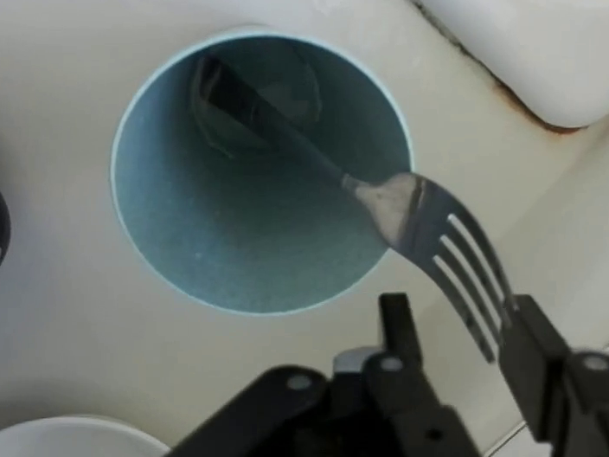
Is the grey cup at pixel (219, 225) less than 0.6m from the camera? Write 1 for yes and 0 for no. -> 1
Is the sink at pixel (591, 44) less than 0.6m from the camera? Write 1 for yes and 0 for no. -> 1
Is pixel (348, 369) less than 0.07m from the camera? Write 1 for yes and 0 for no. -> 0
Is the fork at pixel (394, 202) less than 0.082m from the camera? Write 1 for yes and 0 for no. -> 0
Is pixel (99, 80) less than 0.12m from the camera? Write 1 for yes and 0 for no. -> 0
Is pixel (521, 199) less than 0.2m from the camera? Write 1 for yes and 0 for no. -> 0
